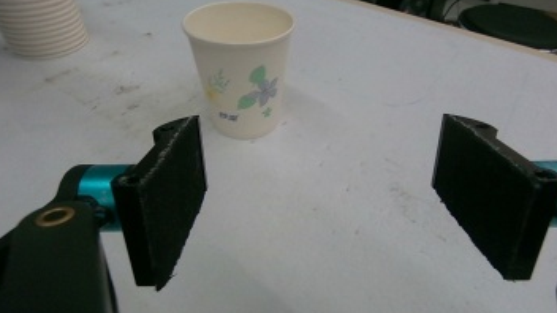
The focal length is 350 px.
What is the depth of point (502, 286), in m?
0.180
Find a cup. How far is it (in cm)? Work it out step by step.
Position in the image: (238, 30)
Opposite edges: (238, 2), (238, 138)
Span in pixels = 138 − 2 = 136 px
True span ≈ 9.8 cm
Depth = focal length × true span ÷ span in pixels = 350 × 9.8 ÷ 136 = 25.2 cm
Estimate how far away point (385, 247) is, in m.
0.195
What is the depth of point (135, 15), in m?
0.428
